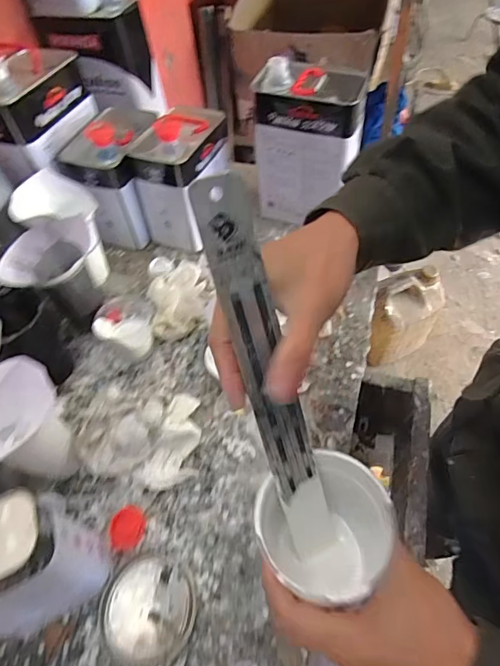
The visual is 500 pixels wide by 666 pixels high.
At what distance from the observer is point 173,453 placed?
572 mm

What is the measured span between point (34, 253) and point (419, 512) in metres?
0.63

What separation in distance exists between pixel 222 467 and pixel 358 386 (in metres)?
0.22

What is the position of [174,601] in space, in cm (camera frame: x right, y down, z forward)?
(-7.8, 27.5, 50.9)

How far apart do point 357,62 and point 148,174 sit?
600mm

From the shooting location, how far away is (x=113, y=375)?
0.67 metres

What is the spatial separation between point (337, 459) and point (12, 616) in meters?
0.37

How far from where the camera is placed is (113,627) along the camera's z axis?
49.7cm

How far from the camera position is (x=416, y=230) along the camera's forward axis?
0.32m

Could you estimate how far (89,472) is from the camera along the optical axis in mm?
591

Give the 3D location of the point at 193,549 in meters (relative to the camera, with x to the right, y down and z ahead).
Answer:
(-0.061, 0.236, 0.535)

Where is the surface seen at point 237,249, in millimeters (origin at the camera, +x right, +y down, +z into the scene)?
(-7, -48, 246)

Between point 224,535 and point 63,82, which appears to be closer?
point 224,535

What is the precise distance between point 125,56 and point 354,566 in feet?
2.68

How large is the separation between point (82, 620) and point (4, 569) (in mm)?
185

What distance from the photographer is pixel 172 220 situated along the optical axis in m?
0.75

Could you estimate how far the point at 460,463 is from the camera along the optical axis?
484mm

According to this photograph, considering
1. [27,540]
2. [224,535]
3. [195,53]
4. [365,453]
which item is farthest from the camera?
[195,53]

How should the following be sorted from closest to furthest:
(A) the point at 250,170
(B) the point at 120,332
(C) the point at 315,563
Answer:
(C) the point at 315,563, (B) the point at 120,332, (A) the point at 250,170

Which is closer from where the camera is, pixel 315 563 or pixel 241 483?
pixel 315 563

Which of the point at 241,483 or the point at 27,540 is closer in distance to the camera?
the point at 27,540

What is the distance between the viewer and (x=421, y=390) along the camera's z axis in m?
0.70

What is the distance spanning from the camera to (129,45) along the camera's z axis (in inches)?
28.21
